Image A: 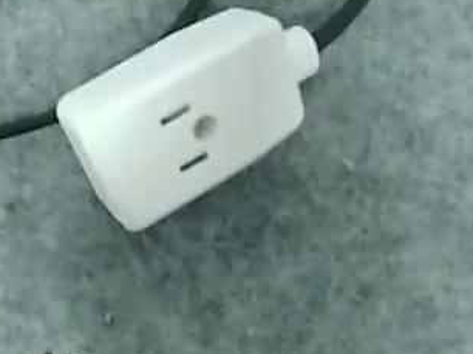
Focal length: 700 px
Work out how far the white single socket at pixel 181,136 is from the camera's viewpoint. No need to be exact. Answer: The camera is 15 cm from the white single socket at pixel 181,136.
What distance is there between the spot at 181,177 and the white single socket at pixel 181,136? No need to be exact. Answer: Roughly 1 cm.
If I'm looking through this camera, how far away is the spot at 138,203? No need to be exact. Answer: Close to 15 cm.
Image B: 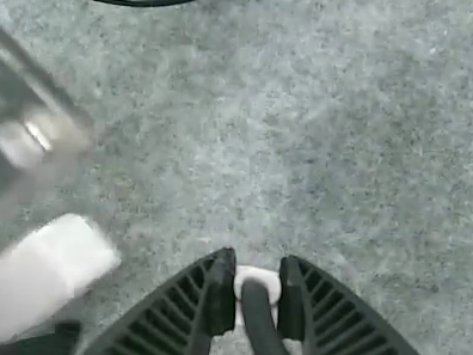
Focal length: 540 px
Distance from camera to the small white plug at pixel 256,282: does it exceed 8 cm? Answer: yes
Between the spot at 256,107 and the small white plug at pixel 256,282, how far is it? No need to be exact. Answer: Around 10 cm.
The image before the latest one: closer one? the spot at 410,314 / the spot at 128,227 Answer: Closer: the spot at 128,227
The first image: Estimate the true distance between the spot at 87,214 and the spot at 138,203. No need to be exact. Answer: About 2 cm.
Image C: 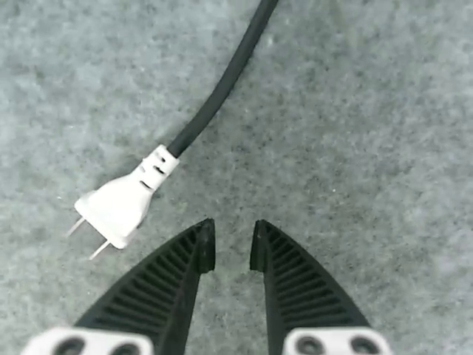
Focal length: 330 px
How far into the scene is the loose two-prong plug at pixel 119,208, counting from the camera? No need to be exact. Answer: 12 cm, roughly.
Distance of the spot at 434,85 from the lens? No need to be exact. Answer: Approximately 13 cm.
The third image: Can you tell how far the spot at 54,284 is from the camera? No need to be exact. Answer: Its depth is about 14 cm.
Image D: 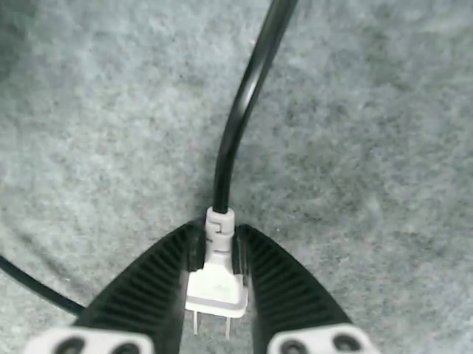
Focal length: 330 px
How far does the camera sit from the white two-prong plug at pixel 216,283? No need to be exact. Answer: About 12 cm from the camera.
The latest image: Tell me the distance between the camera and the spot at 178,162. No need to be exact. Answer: Depth: 11 cm.
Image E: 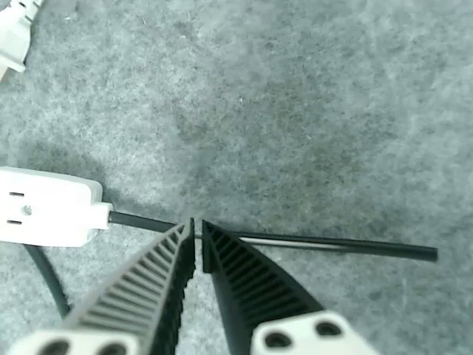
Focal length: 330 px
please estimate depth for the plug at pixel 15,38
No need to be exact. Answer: Close to 15 cm.
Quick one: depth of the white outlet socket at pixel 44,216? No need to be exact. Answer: Around 14 cm.
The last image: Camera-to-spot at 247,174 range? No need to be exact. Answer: I'd estimate 14 cm.
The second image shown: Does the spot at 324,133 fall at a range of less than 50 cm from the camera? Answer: yes
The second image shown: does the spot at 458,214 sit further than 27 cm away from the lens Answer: no
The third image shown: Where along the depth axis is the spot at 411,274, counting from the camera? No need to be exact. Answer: Roughly 14 cm from the viewpoint.
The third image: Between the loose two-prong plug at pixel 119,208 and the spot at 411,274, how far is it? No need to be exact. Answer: The distance is about 12 cm.
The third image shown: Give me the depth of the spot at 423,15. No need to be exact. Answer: 12 cm from the camera.
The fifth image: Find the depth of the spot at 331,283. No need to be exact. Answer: Roughly 14 cm from the viewpoint.
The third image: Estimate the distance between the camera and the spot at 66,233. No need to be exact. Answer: It's about 14 cm away.
